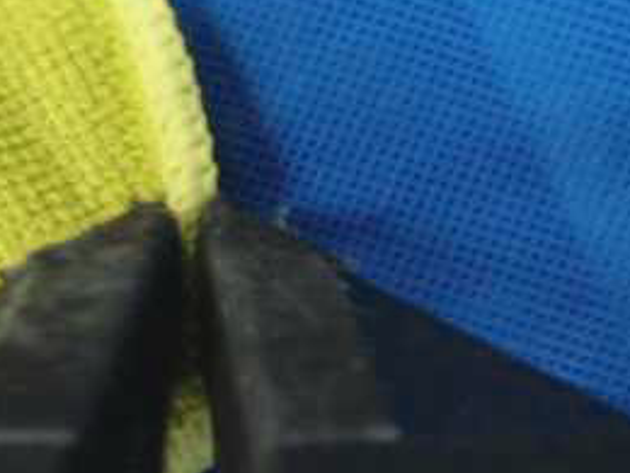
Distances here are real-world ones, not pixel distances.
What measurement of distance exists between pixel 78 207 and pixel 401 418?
0.063 meters

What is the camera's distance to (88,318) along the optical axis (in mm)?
113

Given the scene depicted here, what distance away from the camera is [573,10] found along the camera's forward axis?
0.174 m

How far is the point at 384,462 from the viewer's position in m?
0.087

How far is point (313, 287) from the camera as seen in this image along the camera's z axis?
12.1 cm

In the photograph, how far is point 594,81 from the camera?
173 mm

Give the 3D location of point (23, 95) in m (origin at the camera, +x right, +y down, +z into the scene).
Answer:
(-0.028, -0.013, 0.149)

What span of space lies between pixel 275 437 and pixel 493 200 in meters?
0.082

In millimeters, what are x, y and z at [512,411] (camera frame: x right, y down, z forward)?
(12, 10, 96)

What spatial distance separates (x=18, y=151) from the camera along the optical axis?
0.485ft

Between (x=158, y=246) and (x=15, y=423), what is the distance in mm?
48

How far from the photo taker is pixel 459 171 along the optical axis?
0.172 meters

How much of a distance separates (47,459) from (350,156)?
0.090m

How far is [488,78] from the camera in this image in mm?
173

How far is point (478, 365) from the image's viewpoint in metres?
0.105

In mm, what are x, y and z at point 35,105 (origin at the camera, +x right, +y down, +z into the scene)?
(-27, -12, 149)
